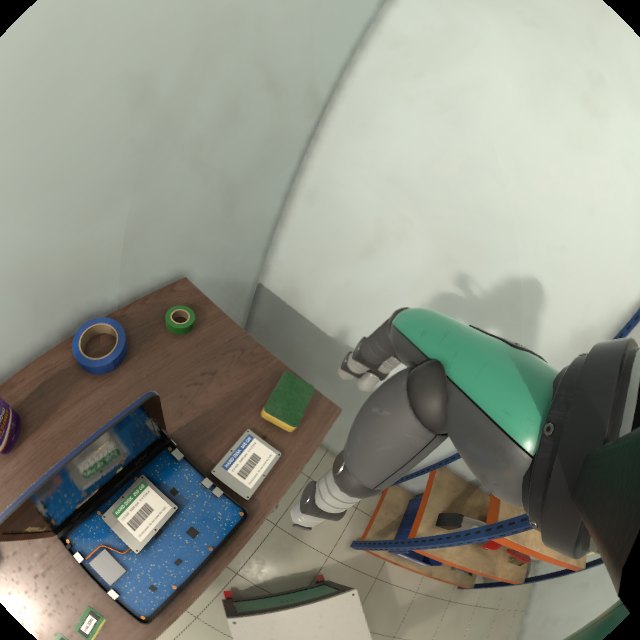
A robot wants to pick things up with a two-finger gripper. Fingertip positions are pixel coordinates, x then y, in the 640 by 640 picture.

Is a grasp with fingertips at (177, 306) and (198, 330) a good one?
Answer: Yes

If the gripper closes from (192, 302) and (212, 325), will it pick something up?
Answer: No

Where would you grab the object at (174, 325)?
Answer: [[160, 321], [199, 322]]

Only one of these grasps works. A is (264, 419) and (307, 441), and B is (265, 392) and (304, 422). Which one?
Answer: B

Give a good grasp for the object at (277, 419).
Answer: [[266, 391], [307, 414]]

